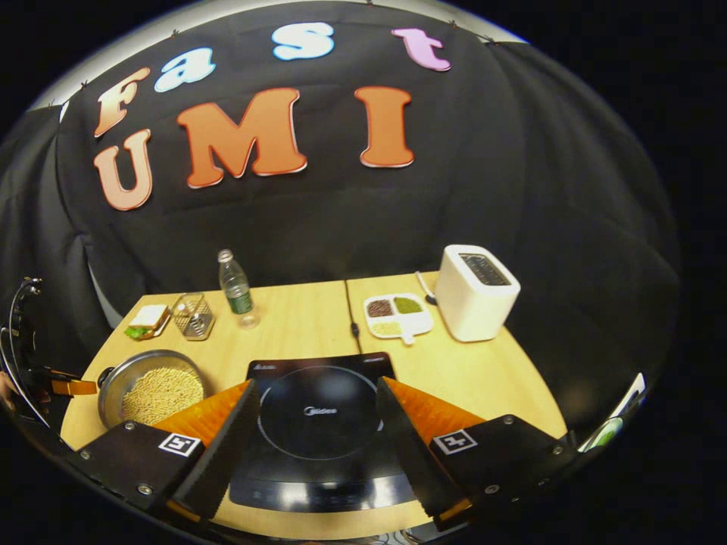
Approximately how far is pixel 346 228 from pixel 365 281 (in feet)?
0.64

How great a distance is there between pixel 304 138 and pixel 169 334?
71.0 centimetres

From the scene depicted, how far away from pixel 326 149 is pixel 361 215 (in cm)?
24.6

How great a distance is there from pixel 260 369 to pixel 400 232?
0.61m

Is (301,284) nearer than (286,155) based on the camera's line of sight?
No

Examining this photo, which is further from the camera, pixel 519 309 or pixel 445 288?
pixel 519 309

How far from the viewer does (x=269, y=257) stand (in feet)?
2.42

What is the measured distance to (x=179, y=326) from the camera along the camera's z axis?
1.478 ft

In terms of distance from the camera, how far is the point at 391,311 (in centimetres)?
58.6

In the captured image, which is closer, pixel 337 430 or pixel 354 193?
pixel 337 430

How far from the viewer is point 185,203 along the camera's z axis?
56.8 centimetres

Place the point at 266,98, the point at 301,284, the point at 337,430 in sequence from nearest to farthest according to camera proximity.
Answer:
the point at 337,430
the point at 266,98
the point at 301,284

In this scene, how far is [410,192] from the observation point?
70.1 cm

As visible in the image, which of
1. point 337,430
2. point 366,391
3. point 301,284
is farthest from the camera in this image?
point 301,284

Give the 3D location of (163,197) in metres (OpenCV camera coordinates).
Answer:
(-0.608, -0.283, 0.533)

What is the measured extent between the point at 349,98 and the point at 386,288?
62.9 cm

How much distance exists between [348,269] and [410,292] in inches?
9.43

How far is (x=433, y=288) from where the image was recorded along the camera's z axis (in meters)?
0.70

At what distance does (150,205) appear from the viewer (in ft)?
1.75

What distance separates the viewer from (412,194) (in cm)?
70.6

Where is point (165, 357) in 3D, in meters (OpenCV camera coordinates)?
(-0.373, 0.191, 0.323)

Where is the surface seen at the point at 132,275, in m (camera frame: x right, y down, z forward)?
(-0.943, 0.008, 0.659)

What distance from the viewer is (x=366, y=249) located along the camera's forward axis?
2.571 feet
